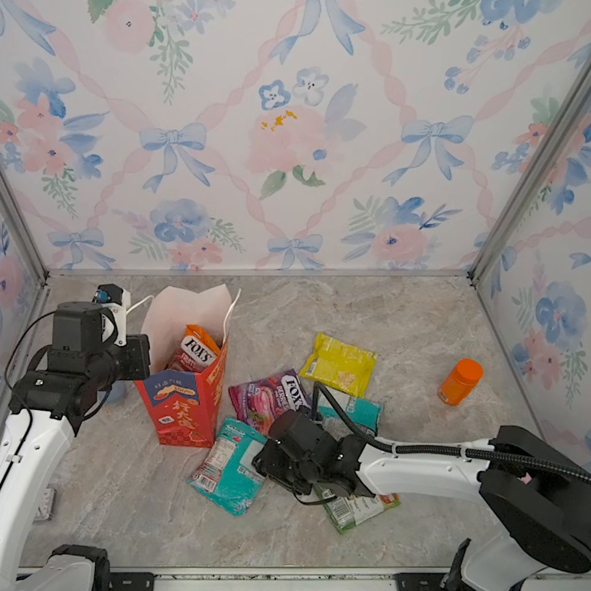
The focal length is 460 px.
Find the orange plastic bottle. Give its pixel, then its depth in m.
(465, 375), 0.915 m
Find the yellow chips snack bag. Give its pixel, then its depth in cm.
(333, 364), 100.9 cm
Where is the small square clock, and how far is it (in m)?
(43, 512), 0.815 m
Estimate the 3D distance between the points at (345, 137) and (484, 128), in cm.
28.6
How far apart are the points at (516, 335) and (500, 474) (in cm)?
76.4
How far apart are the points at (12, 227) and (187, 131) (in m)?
0.488
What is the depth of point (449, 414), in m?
0.973
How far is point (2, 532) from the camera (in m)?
0.423
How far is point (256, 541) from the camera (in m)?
0.814
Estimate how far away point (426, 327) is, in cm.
112.2
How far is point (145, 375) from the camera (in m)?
0.684
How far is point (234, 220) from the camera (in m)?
1.143
